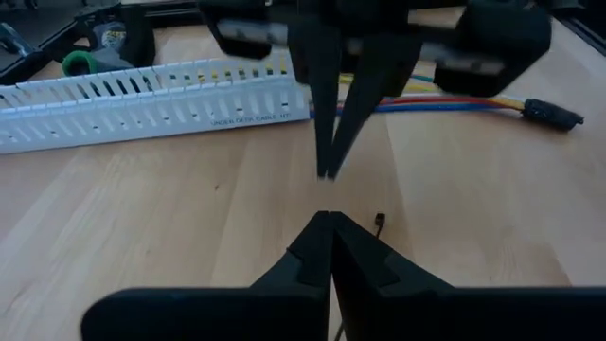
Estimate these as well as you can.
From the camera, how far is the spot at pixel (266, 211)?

~22.8cm

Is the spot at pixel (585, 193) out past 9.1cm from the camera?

yes

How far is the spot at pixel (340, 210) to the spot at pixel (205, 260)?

~9.9cm

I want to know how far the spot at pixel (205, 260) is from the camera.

~20.3cm

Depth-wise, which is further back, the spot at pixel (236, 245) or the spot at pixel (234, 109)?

the spot at pixel (234, 109)

